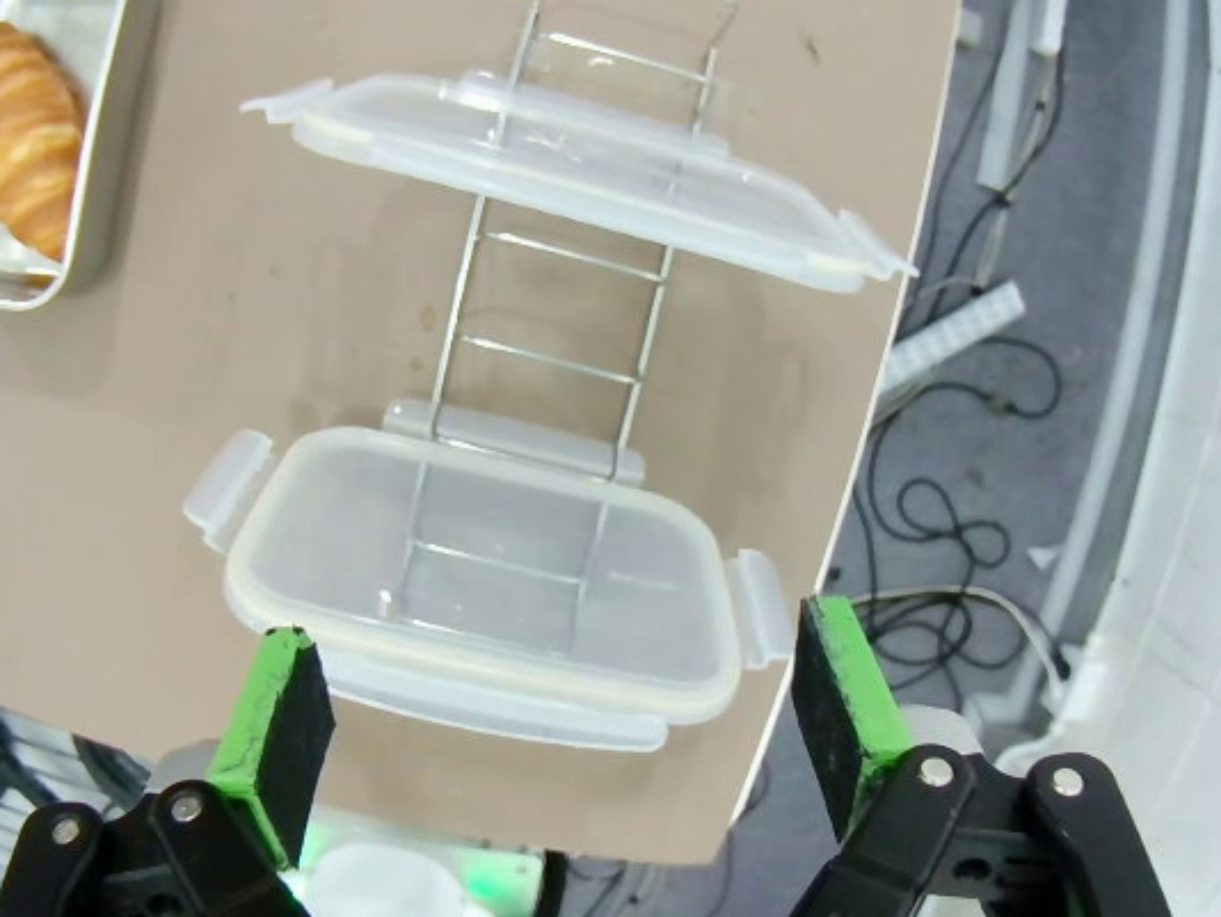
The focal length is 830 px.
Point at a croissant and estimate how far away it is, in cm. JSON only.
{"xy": [21, 136], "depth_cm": 31.0}
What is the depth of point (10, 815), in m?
0.593
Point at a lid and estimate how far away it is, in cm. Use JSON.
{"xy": [428, 559], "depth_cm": 30.2}
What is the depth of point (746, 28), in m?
0.359
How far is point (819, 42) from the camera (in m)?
0.362
